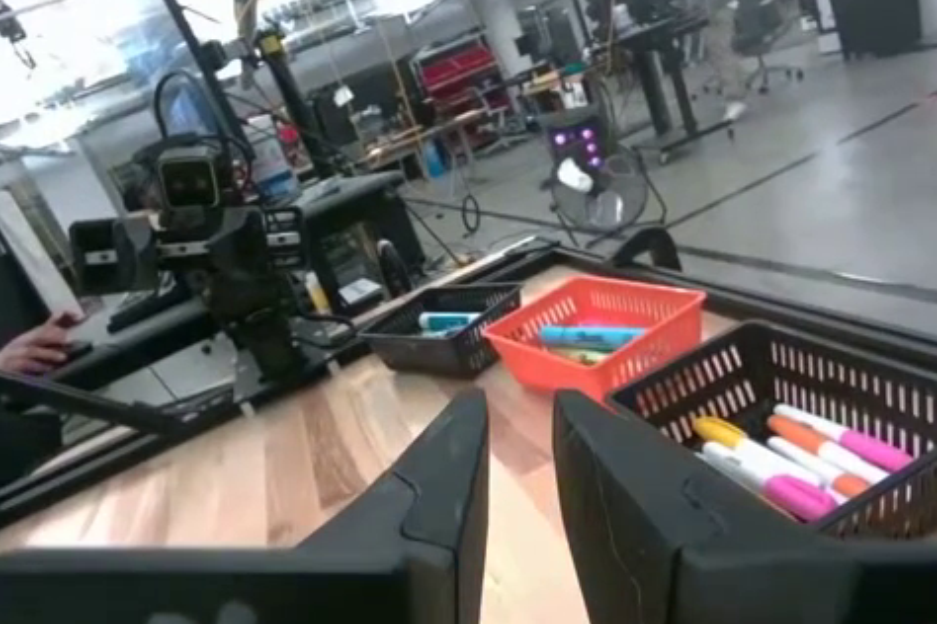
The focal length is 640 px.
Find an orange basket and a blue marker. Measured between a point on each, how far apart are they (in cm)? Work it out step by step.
Orange basket: pixel (594, 303), depth ≈ 55.9 cm
Blue marker: pixel (566, 336), depth ≈ 52.9 cm
Gap in the image plane ≈ 4.0 cm
Depth gap = 55.9 - 52.9 = 3.0 cm
Distance = √(gap in the image plane² + depth gap²) = √(4.0² + 3.0²) = 5.0 cm
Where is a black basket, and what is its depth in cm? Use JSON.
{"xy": [764, 366], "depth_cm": 38.8}
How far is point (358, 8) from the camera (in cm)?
430.5
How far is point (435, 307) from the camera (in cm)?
72.7
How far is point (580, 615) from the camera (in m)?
0.306
